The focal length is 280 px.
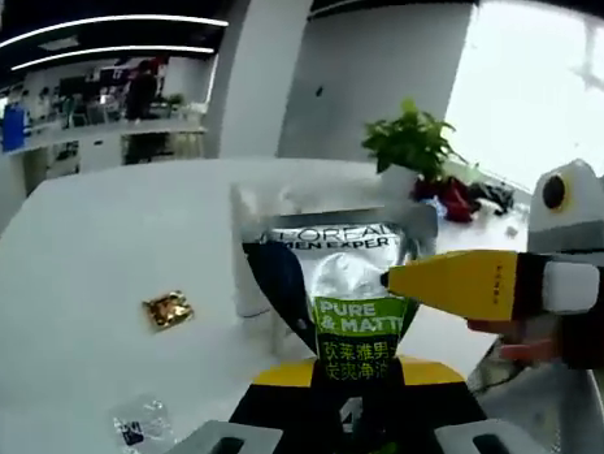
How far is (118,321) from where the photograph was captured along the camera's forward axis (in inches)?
11.34

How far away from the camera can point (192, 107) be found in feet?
13.568

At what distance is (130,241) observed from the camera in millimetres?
464

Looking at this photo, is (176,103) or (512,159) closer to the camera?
(512,159)

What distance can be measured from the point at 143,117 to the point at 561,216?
3.996m

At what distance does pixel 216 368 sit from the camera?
26.4cm

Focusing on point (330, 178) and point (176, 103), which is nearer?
point (330, 178)

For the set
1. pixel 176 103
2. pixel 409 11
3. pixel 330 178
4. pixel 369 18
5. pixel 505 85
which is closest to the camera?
pixel 330 178

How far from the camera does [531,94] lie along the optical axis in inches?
54.00

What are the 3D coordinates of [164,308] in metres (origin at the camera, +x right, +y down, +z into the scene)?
(-0.191, 0.106, 0.329)

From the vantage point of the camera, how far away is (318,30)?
9.699 feet

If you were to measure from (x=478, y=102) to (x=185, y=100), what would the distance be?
14.751ft

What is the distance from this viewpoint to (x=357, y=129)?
276.9 centimetres

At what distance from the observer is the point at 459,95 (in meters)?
1.879

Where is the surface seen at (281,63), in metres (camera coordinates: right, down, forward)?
(-0.281, -1.696, 2.503)

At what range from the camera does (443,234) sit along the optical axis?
0.727 meters

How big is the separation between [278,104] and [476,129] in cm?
197.5

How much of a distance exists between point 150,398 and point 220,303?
0.173 metres

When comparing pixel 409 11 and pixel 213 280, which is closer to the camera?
pixel 213 280

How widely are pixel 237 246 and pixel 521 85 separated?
7.808ft

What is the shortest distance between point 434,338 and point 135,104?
4028 mm

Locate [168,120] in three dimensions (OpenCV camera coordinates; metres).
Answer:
(-1.529, -1.177, 2.646)

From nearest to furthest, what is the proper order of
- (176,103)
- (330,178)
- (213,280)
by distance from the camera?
(213,280), (330,178), (176,103)
